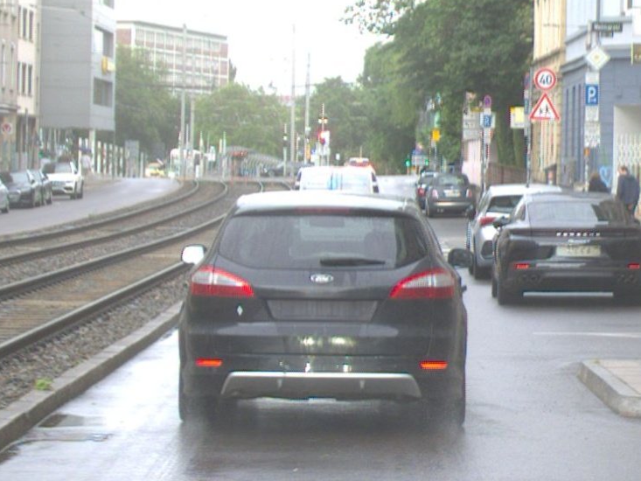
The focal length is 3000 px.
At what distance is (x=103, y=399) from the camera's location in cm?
2105

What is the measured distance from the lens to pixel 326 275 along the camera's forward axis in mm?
17577

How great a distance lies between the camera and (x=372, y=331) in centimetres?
1763

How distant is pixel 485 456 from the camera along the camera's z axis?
1758 cm

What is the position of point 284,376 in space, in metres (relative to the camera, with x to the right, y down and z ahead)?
(-0.21, 0.79, 17.58)

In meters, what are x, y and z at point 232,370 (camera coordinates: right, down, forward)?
(-0.52, 0.76, 17.69)

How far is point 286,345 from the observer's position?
693 inches

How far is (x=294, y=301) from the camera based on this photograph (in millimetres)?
17654

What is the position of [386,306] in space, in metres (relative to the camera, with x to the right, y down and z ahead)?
(0.39, 0.39, 17.59)

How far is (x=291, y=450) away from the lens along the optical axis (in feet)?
57.9

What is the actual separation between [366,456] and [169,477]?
181cm

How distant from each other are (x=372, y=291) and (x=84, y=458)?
2067 millimetres

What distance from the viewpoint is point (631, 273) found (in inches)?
1460

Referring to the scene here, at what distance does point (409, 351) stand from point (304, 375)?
636mm

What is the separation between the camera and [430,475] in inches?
643
